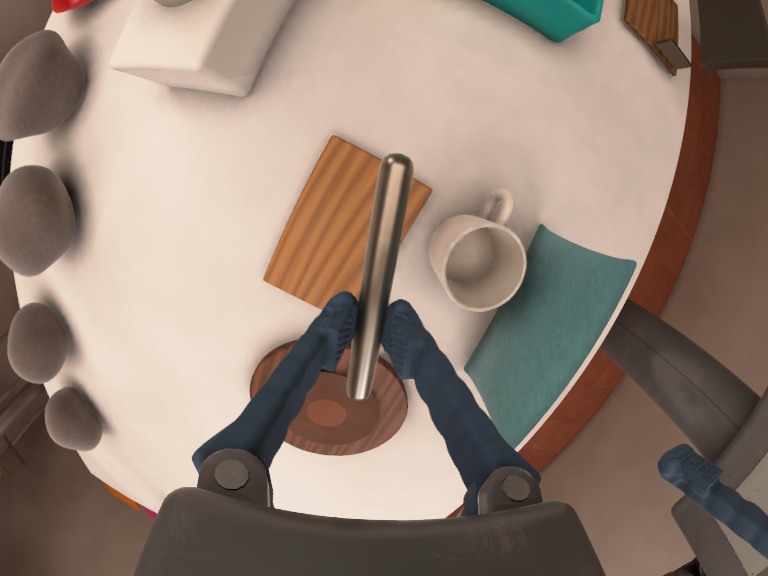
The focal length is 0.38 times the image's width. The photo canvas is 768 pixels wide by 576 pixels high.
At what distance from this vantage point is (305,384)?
0.360 feet

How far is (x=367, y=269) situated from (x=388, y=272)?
0.037 ft

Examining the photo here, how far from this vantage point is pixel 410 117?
265mm

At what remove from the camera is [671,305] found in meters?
1.244

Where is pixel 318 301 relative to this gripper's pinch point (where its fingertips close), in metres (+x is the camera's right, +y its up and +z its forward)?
(-0.067, 0.004, 0.152)

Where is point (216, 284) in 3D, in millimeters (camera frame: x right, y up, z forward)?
(-209, 4, 321)

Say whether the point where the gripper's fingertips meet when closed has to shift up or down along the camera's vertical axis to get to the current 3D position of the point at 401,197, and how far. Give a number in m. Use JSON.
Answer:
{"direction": "up", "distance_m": 0.065}

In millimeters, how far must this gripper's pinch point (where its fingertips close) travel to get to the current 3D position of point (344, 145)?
189

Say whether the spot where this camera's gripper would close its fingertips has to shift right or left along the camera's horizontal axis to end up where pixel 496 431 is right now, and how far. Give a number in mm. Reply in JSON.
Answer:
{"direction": "right", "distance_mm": 48}

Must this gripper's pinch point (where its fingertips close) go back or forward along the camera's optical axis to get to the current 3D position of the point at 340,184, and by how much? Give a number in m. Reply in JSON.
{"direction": "forward", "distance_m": 0.106}

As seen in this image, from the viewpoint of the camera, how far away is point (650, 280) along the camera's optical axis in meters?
1.213

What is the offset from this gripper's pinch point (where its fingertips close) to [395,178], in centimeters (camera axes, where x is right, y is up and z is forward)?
(1.4, 7.3, -3.9)

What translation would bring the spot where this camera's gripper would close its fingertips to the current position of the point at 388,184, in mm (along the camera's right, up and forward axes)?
(11, 70, -38)

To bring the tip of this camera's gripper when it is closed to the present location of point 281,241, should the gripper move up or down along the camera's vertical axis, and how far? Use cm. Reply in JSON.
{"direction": "up", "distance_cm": 7.0}

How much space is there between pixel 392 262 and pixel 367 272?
14 mm

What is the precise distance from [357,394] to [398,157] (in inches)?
5.78

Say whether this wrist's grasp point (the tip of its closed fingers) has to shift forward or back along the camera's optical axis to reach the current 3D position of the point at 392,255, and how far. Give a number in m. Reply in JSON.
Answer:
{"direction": "back", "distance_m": 0.024}

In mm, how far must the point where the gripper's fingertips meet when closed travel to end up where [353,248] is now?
147

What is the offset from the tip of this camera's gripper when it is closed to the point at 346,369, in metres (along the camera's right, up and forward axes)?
(-0.039, -0.083, 0.178)

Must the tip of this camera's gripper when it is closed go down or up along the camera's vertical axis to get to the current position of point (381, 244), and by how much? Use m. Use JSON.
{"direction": "up", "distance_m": 0.042}
